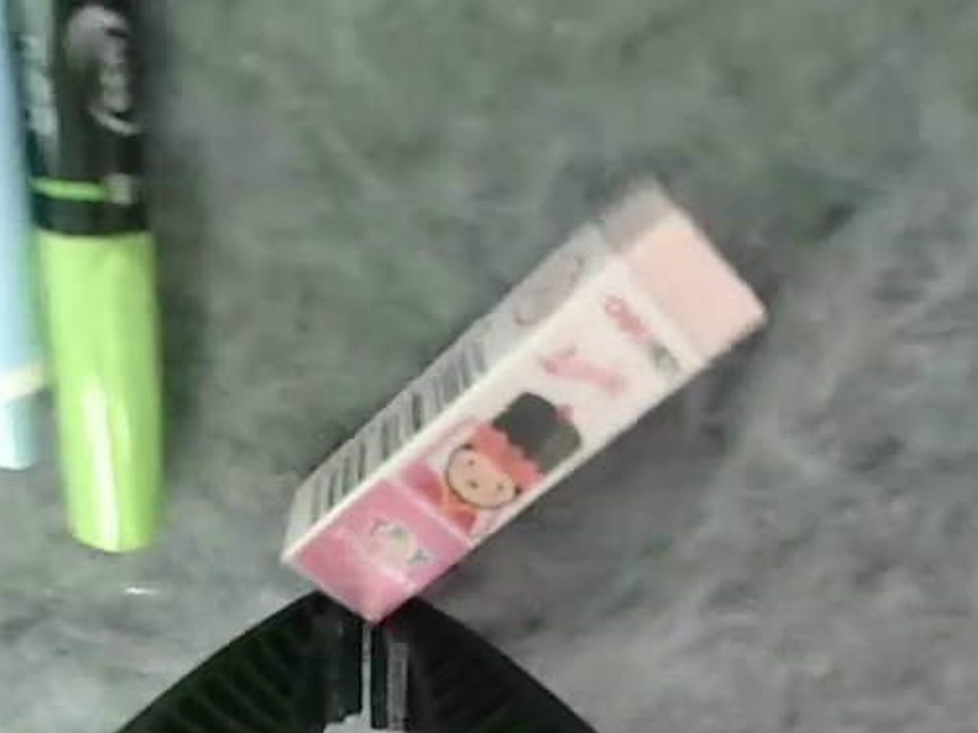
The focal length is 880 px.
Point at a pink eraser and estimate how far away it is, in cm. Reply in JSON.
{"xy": [637, 302], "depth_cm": 9.6}
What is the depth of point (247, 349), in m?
0.111
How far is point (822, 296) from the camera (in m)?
0.109
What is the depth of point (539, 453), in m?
0.106
